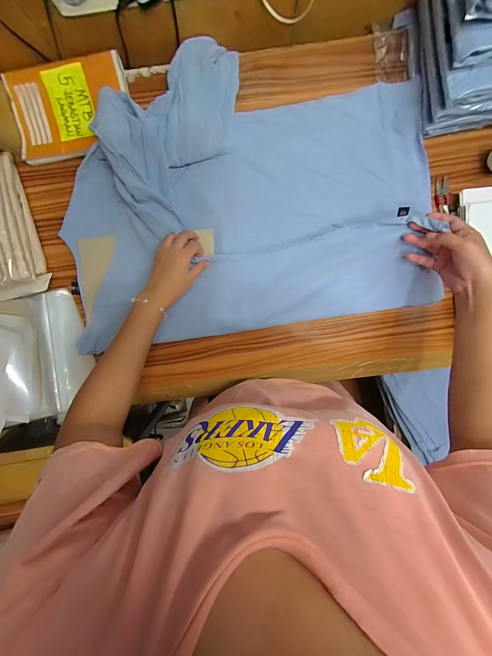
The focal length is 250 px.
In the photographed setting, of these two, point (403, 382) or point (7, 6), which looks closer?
point (7, 6)

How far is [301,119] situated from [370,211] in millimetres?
204

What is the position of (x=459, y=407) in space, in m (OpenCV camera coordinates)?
(0.293, 0.108, 0.347)

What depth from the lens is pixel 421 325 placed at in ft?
1.62

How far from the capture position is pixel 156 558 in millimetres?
155

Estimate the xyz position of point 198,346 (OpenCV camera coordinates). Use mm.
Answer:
(-96, 38, 510)

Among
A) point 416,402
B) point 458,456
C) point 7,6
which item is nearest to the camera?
point 458,456

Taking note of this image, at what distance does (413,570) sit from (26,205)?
0.70 m

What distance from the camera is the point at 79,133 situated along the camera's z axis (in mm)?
456

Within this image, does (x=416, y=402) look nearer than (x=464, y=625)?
No

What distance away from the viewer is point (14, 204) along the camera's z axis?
17.43 inches

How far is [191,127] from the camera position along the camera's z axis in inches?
17.26

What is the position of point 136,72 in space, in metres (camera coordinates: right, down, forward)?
(-0.196, -0.455, 0.451)

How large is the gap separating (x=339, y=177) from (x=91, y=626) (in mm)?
602

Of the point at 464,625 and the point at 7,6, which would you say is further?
the point at 7,6

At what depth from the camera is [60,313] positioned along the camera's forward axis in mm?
508

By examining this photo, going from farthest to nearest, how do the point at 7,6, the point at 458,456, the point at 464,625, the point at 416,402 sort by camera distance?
the point at 416,402
the point at 7,6
the point at 458,456
the point at 464,625

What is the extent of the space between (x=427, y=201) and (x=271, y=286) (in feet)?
1.07

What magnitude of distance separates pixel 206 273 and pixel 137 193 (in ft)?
0.60

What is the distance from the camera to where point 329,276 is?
474 mm

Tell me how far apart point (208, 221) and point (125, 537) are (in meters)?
0.46

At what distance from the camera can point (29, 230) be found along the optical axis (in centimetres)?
46.2

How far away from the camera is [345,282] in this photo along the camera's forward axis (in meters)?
0.47
